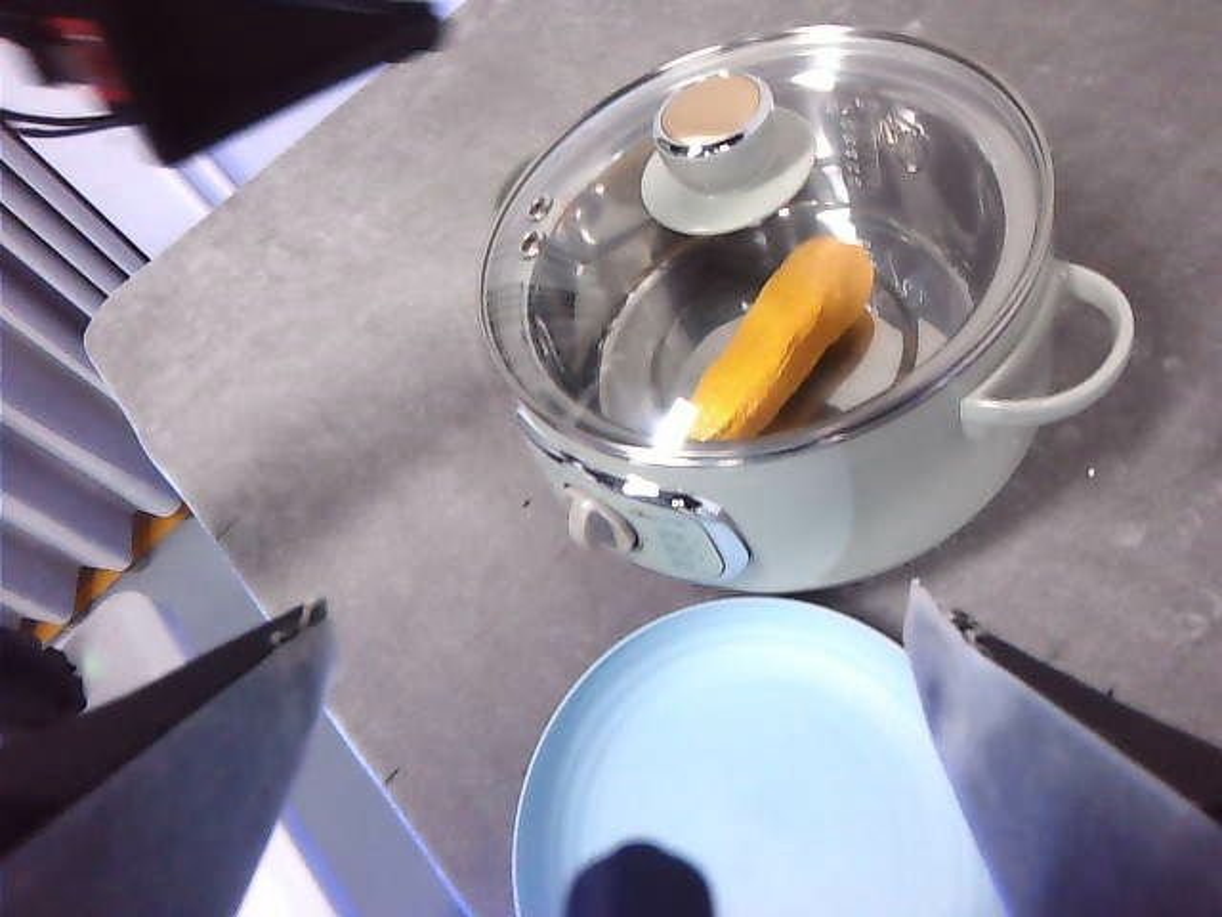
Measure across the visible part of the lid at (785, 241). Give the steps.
Physical size ≈ 23.8 cm
Edges: (484, 303), (1050, 187)
Size in the image = √((1050 - 484)² + (303 - 187)²) = 578 px
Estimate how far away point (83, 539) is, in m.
1.53
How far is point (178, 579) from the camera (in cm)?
159.0
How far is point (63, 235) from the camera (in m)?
1.29
